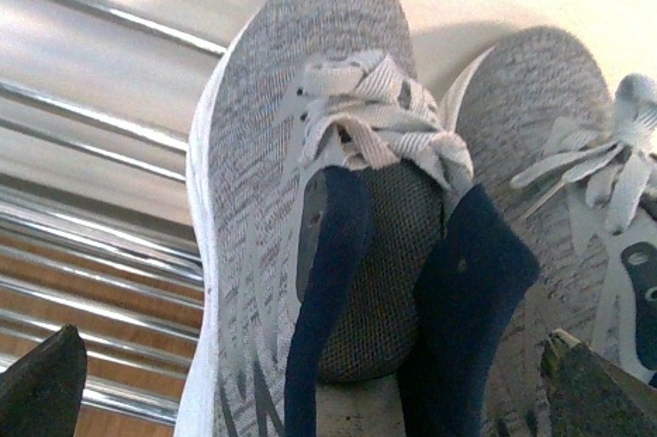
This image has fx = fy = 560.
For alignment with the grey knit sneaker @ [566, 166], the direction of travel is right.
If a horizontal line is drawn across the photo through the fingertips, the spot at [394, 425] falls below it.
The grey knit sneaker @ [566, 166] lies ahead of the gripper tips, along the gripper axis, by 10.9 cm.
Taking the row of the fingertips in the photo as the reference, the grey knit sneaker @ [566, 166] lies above it.
